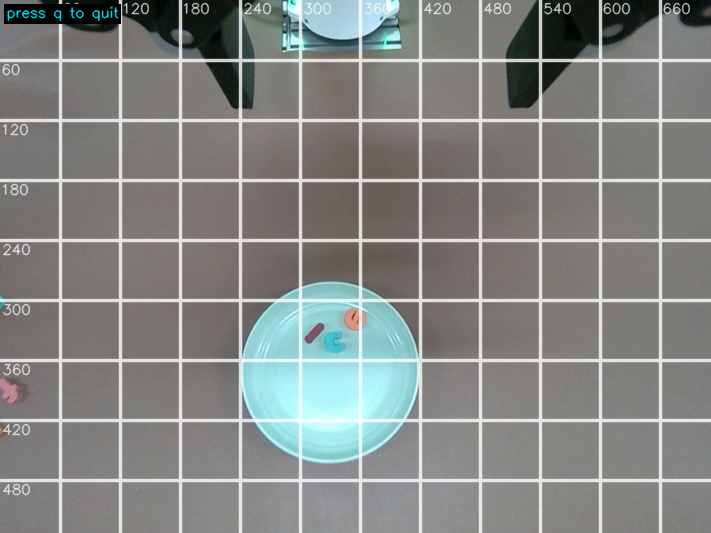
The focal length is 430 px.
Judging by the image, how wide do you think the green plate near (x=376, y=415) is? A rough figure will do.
8 inches

